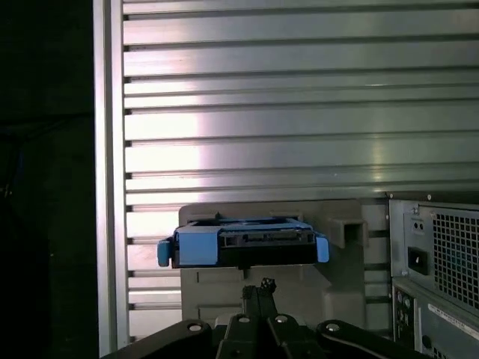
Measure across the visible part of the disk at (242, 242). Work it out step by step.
Real span ≈ 11.2 cm
Opposite edges: (157, 244), (327, 242)
Span in the image = sqrt((327 - 157)^2 + (244 - 242)^2) = 170 px
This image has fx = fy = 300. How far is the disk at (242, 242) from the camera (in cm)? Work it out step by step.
Distance = focal length * real span / span in the image = 300 * 11.2 / 170 = 19.8 cm
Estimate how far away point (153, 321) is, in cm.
35.3
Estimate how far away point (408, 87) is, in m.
0.360
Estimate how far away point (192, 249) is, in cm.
20.0
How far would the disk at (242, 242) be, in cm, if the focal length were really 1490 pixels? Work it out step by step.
Distance = focal length * real span / span in the image = 1490 * 11.2 / 170 = 98.2 cm
